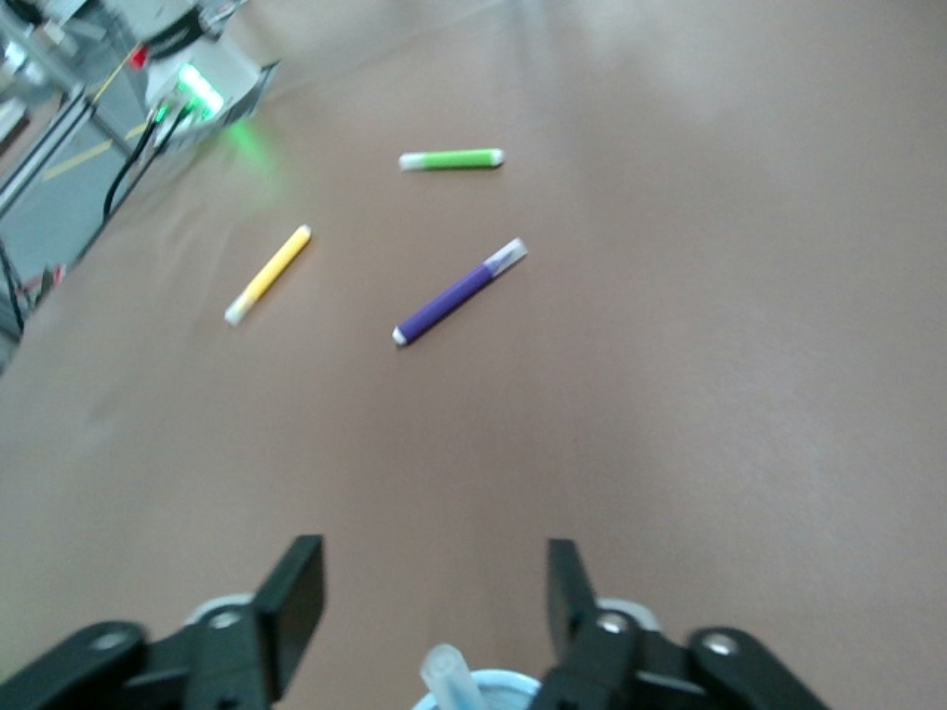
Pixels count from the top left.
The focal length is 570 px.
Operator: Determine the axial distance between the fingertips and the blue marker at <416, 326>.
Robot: Still 12.5 inches.
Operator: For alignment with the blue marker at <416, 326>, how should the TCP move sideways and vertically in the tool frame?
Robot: Adjust 1.4 inches left and 1.9 inches up.
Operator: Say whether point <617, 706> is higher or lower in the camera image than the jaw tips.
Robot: Point <617, 706> is lower in the camera image.
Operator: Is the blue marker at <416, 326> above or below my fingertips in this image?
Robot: In the image, the blue marker at <416, 326> is above the fingertips.
